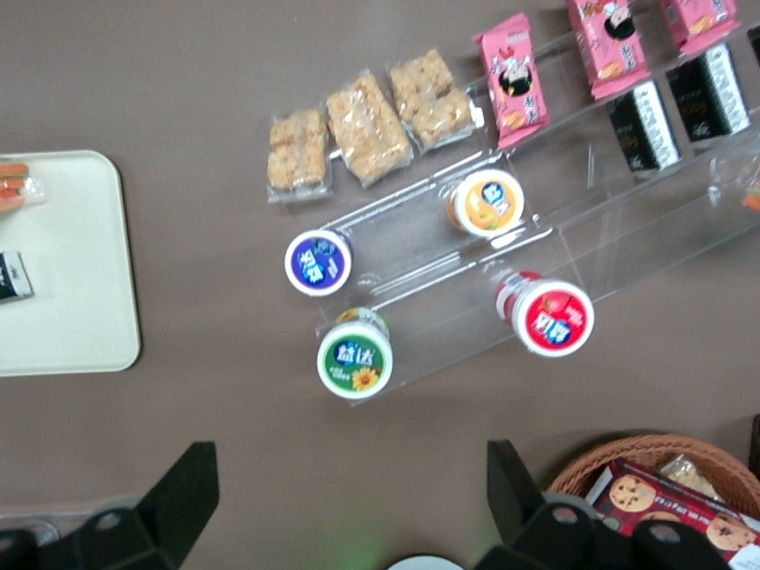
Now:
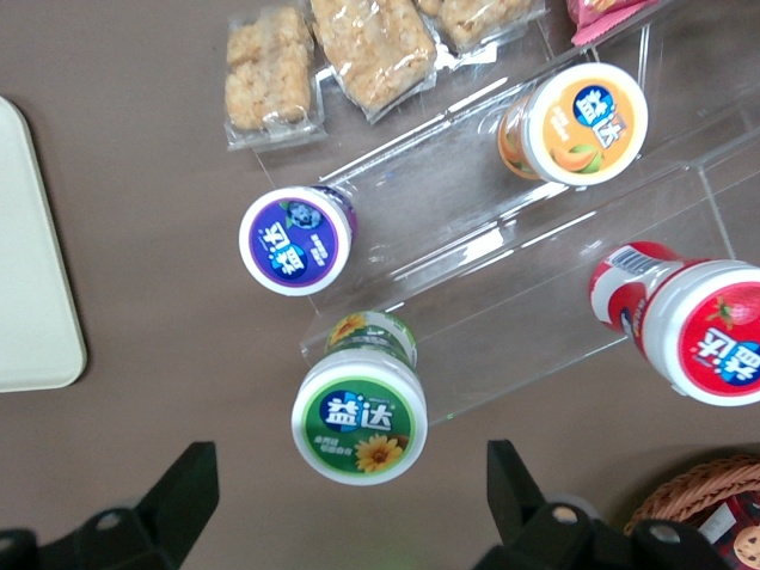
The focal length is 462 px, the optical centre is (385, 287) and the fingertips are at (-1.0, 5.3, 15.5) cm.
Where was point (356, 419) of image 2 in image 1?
[353, 358]
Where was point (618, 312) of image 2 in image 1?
[506, 310]
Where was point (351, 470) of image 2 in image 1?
[349, 388]
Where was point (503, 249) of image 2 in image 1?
[445, 273]
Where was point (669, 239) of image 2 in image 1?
[543, 271]
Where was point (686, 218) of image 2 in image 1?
[553, 259]
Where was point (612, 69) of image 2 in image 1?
[502, 174]
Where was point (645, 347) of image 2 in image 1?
[512, 325]
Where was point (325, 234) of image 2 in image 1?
[337, 259]
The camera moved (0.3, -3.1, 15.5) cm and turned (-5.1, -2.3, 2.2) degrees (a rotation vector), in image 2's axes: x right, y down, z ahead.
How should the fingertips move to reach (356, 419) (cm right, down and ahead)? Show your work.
Same point in image 1: (353, 358)
Lens distortion: small
Corrected for the turn = (353, 358) rotated by (5.1, 2.3, -2.2) degrees = (374, 317)
Disparity in y = 317 - 419 = -102 px
Pixels from centre = 317 - 287 = 30 px
Depth = (focal length * move down - pixels from centre * move ahead) / disparity = (462 * (-3.1) - 30 * 15.5) / (-102) = (-1432.2 - 465) / (-102) = -1897.2 / (-102) = 18.6 cm
Right of the camera = (x - centre x) * depth / focal length = (356 - 385) * 18.6 / 462 = -1.2 cm
Down from the camera = (y - centre y) * depth / focal length = (419 - 287) * 18.6 / 462 = 5.3 cm
From the fingertips = (right, down, depth) - fingertips = (-1.2, 5.3, 18.6) - (-1.0, 5.3, 15.5) = (-0.2, 0.0, 3.1) cm
Between the fingers? no
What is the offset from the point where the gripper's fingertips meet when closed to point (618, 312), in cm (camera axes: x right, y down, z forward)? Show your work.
Same point in image 1: (506, 310)
Lens distortion: small
Corrected for the turn = (506, 310) rotated by (5.1, 2.3, -2.2) degrees = (526, 264)
Disparity in x = 526 - 618 = -92 px
Pixels from centre = 526 - 385 = 141 px
Depth = (focal length * move right - pixels from centre * move ahead) / disparity = (462 * 0.3 - 141 * 15.5) / (-92) = (138.6 - 2185.5) / (-92) = -2046.9 / (-92) = 22.2 cm
Right of the camera = (x - centre x) * depth / focal length = (618 - 385) * 22.2 / 462 = 11.2 cm
Down from the camera = (y - centre y) * depth / focal length = (312 - 287) * 22.2 / 462 = 1.2 cm
From the fingertips = (right, down, depth) - fingertips = (11.2, 1.2, 22.2) - (-1.0, 5.3, 15.5) = (12.2, -4.1, 6.7) cm
Between the fingers? no
